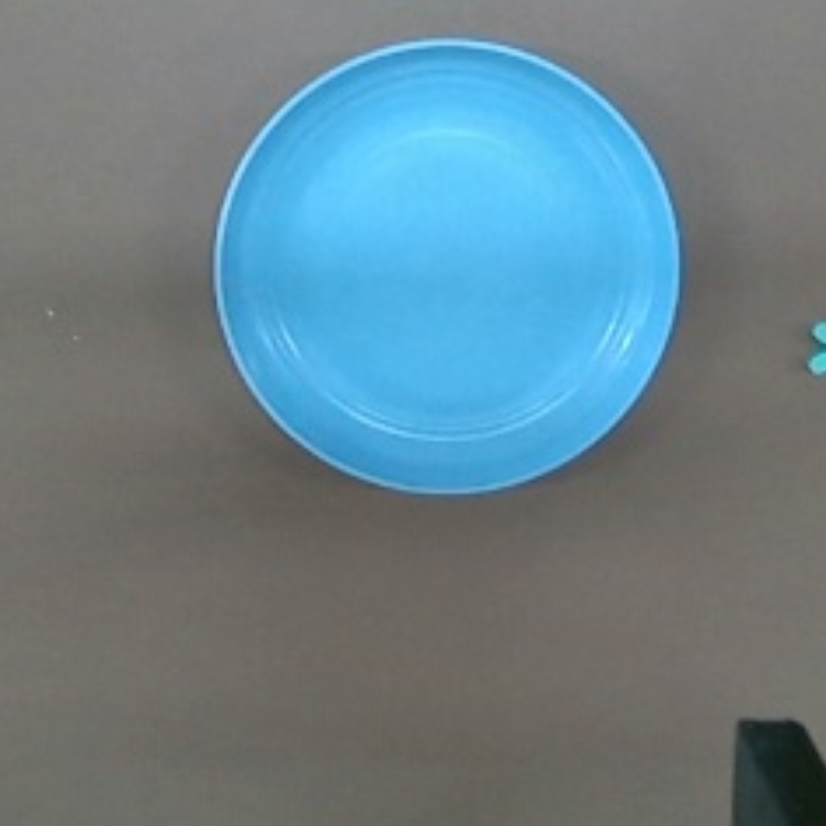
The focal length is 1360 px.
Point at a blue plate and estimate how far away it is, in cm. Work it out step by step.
Location: (449, 225)
Edge pixels: (215, 266), (677, 266)
Apparent span = 677 - 215 = 462 px
True span ~ 19.7 cm
Distance = focal length * true span / apparent span = 1360 * 19.7 / 462 = 58.0 cm
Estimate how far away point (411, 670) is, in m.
0.637
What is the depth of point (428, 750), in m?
0.644
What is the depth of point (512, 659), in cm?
63.6
